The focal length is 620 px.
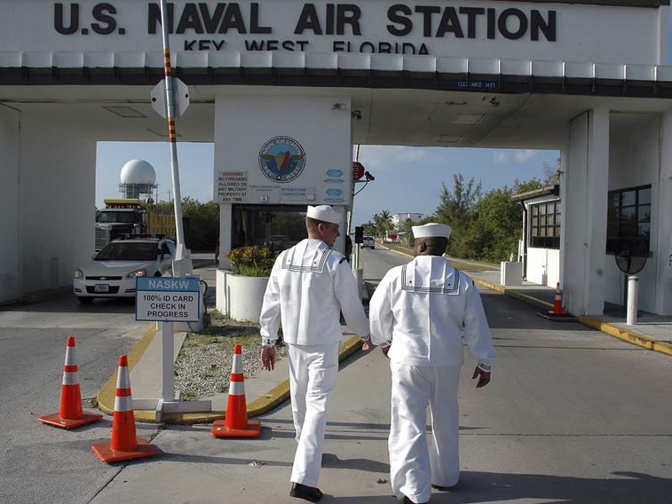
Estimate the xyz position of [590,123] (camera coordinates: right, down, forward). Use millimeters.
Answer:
(5555, -2797, 13398)

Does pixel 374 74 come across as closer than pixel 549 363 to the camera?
No

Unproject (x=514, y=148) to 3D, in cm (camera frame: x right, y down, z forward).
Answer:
(566, -328, 1956)

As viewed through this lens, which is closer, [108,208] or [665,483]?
[665,483]

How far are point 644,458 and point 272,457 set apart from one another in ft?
9.83

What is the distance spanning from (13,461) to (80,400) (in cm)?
111

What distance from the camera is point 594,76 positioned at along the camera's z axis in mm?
12154

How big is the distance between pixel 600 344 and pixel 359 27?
8.36m

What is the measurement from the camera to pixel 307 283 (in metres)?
4.42

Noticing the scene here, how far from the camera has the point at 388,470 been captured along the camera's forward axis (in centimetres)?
469

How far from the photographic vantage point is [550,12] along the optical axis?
1387cm

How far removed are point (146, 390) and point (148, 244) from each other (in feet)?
31.5

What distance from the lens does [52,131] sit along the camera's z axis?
1719 centimetres

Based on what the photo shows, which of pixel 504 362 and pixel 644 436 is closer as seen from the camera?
pixel 644 436

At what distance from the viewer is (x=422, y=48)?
1380 centimetres

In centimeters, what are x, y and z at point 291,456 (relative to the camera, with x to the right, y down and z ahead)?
(-35, 164, 500)

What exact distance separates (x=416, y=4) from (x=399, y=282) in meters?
11.2

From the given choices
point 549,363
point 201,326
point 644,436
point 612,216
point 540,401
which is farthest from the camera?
point 612,216

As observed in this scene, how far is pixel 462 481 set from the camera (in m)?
4.47

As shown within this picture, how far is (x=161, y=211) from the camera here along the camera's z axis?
3163 centimetres

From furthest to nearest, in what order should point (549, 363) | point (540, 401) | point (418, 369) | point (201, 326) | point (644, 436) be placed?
1. point (201, 326)
2. point (549, 363)
3. point (540, 401)
4. point (644, 436)
5. point (418, 369)

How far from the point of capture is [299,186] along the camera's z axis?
518 inches

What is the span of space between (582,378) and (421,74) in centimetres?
680
